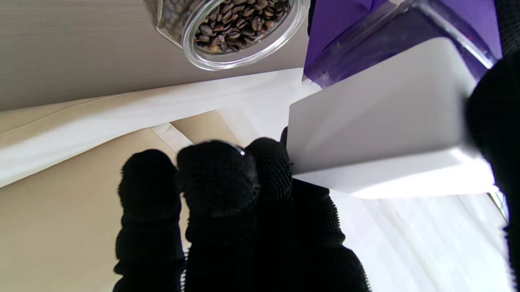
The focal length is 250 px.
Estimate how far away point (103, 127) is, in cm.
38.5
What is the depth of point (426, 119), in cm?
6.9
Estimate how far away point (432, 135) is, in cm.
6.7
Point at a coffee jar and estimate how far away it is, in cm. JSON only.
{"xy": [229, 29], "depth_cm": 19.4}
